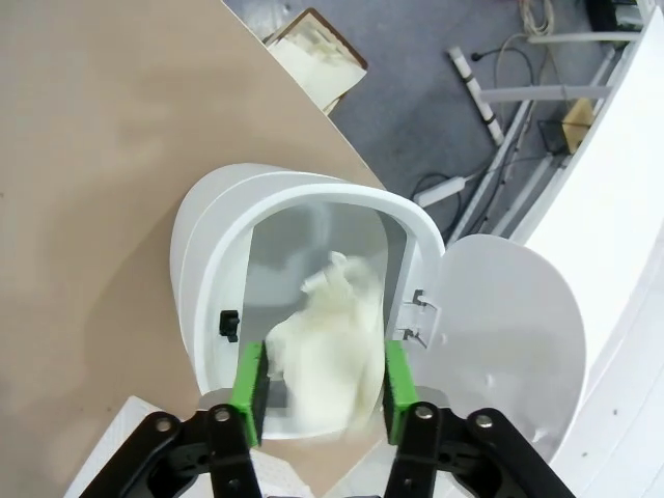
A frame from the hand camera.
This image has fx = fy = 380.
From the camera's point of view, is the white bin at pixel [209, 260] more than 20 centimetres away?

No.

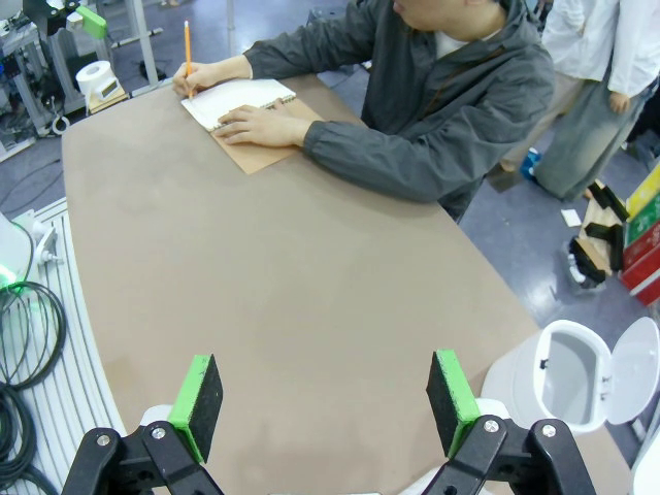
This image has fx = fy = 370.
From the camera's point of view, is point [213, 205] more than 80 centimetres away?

No.

